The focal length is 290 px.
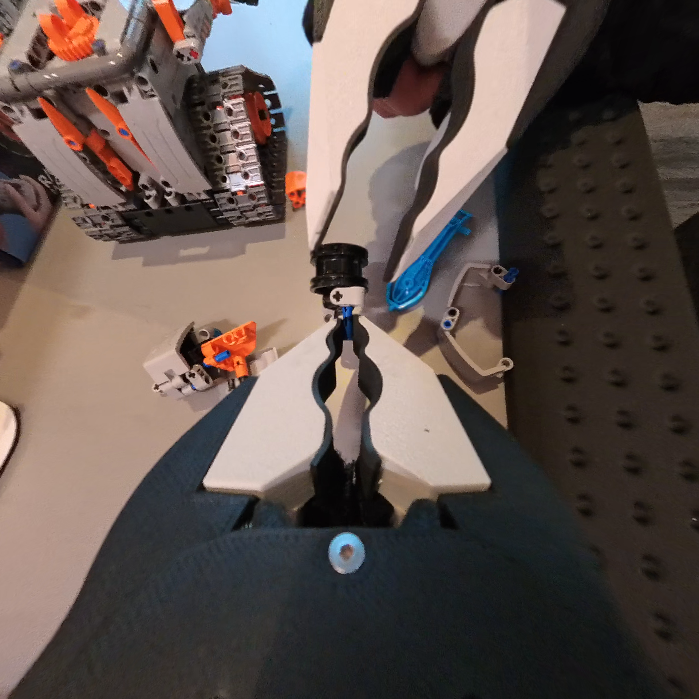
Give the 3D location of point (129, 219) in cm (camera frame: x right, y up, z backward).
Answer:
(-17.1, 10.1, -22.8)

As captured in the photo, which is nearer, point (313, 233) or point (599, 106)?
point (313, 233)

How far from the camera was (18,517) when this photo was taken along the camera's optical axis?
19.4cm

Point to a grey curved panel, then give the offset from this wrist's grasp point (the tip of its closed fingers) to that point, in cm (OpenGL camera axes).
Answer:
(464,356), offset (6.5, -2.0, -1.6)

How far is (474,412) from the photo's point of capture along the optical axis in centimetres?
8.1

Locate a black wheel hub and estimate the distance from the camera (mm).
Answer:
(338,266), 133 mm

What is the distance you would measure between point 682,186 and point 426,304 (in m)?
1.503

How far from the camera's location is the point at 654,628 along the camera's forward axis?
125mm

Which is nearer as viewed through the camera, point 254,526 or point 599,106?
point 254,526

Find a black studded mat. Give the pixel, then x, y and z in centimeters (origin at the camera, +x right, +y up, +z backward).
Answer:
(605, 377), at (13.7, -1.5, -15.8)

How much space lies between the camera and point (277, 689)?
37 mm

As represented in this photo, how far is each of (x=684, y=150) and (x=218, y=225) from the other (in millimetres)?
1700

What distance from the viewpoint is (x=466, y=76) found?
10.3 centimetres

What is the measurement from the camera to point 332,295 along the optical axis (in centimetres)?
13.2

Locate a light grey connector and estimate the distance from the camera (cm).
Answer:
[348, 295], 13.1 cm

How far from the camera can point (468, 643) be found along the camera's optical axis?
4.0cm

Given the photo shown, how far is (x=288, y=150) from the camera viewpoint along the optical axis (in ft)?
0.879

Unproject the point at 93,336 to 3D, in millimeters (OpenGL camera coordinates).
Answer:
(-202, 10, -232)

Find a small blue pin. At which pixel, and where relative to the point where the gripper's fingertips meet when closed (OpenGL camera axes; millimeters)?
(347,321), offset (-1, -3, 19)

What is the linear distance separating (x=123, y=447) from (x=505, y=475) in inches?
9.28

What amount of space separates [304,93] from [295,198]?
14.1 centimetres

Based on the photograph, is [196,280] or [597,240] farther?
[196,280]
